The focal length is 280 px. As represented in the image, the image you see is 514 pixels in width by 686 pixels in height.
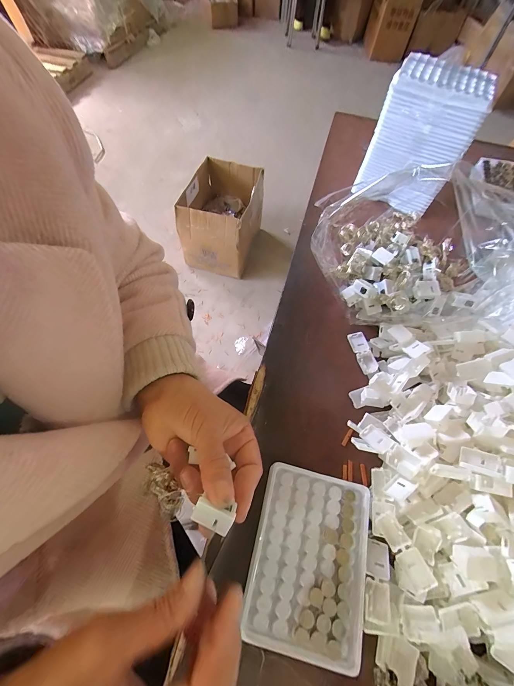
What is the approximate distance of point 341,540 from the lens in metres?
0.247

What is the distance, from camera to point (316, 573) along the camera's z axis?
0.237 meters

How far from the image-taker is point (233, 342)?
1.169 metres

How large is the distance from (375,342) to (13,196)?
360 mm

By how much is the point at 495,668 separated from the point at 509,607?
0.236 ft

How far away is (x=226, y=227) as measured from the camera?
108.4cm

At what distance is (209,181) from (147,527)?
4.535 ft

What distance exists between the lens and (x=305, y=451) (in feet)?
0.983

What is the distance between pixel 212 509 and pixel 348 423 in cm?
17.0

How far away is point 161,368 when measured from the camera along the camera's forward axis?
0.802 feet

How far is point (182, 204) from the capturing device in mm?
1085

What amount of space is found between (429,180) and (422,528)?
0.463 m

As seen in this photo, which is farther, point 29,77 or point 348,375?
point 348,375

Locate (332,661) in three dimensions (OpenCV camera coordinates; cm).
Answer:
(5.7, 24.2, 21.2)

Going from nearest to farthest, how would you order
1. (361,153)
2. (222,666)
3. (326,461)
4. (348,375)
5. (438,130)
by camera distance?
(222,666), (326,461), (348,375), (438,130), (361,153)

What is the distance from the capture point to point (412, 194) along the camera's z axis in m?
0.454

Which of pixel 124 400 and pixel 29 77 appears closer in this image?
pixel 29 77

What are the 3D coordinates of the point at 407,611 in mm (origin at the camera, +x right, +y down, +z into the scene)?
(120, 214, 222)

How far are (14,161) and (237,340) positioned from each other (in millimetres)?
1007

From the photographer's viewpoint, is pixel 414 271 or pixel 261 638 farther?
pixel 414 271

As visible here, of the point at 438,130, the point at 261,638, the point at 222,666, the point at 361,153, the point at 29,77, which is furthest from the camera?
the point at 361,153

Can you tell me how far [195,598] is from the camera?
15.5 cm

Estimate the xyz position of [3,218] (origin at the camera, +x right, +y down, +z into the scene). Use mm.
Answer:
(-156, -77, 171)
